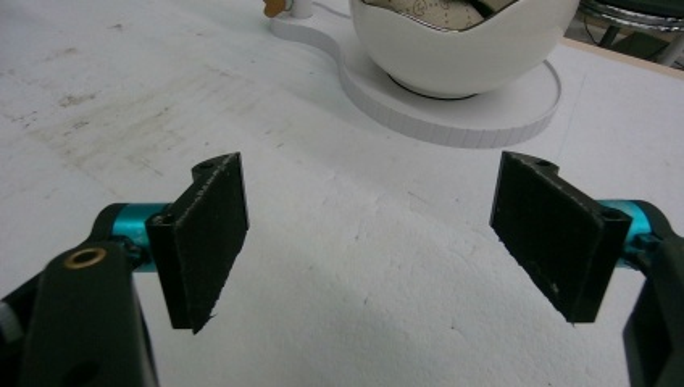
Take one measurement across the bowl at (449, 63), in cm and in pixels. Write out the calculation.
Real span ~ 10.8 cm
Edge pixels: (365, 49), (552, 49)
Apparent span = 552 - 365 = 187 px
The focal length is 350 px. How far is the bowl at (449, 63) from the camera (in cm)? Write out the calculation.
Distance = focal length * real span / apparent span = 350 * 10.8 / 187 = 20.2 cm
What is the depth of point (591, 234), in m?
0.076
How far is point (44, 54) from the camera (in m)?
0.274
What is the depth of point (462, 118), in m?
0.224
